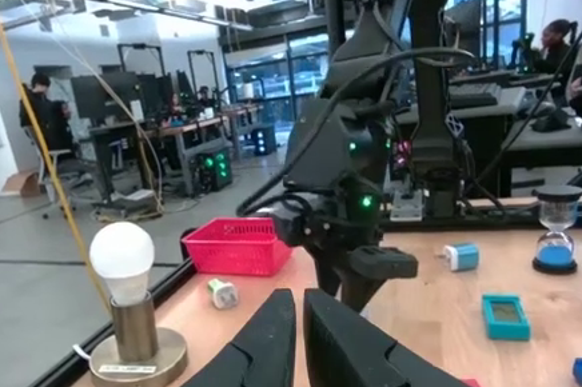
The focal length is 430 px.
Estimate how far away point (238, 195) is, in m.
4.518
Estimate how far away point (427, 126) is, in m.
0.653
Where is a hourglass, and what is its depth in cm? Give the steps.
Location: (554, 262)
Opposite edges: (555, 274), (560, 186)
Span in pixels = √((560 - 555)² + (274 - 186)²) = 88 px
True span ≈ 10.4 cm
Distance = focal length · true span / span in pixels = 430 · 10.4 / 88 = 50.8 cm
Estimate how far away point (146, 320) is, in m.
0.420
